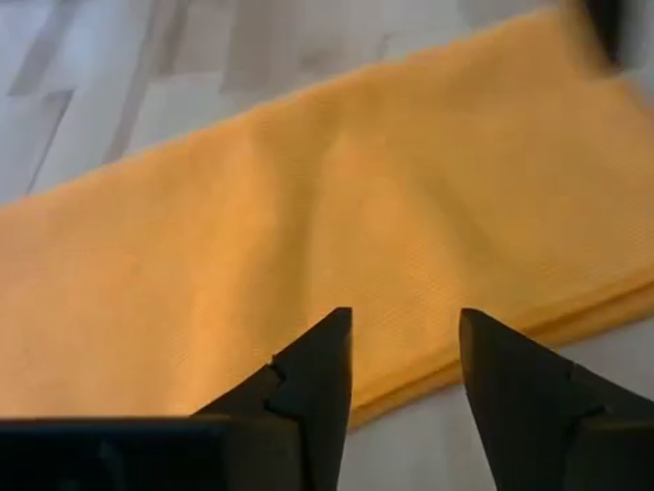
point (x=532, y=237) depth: 16.7 cm
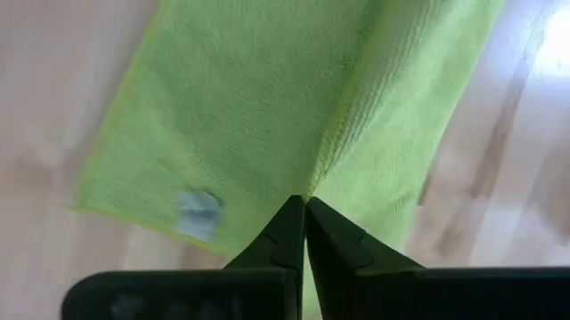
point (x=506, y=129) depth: 20.4 cm
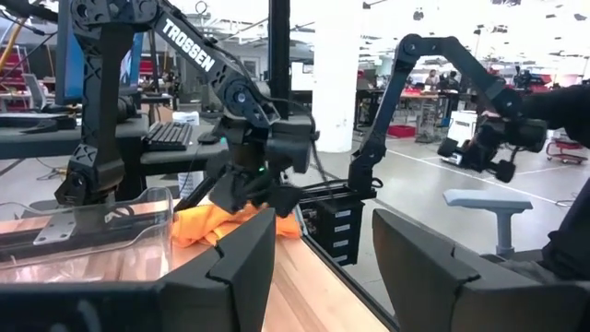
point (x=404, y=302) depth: 8.2 cm
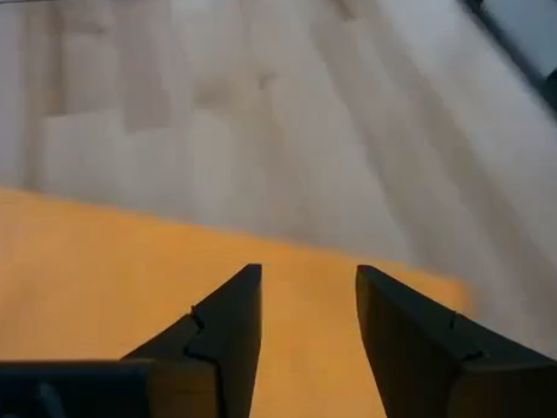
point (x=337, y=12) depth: 29.7 cm
